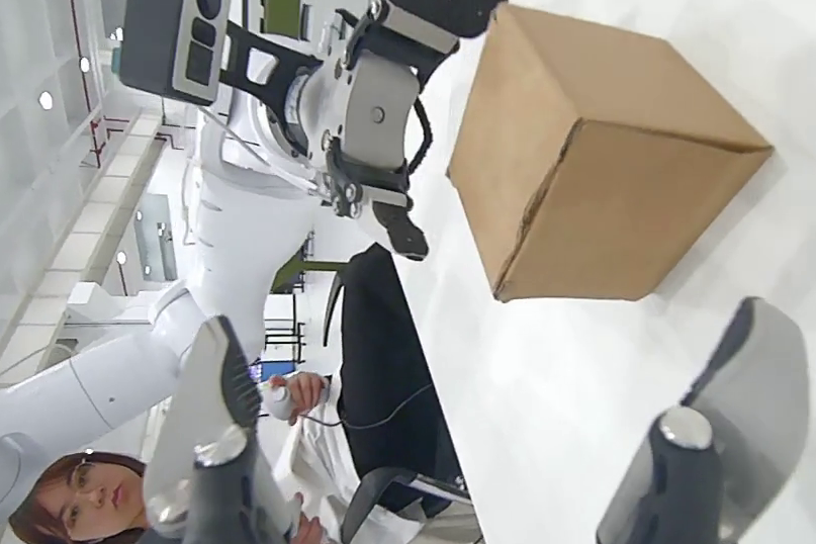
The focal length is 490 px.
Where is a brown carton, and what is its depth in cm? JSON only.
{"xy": [598, 154], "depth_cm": 15.0}
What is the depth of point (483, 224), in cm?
20.2
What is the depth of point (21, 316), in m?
4.679
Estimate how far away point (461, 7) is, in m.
0.219
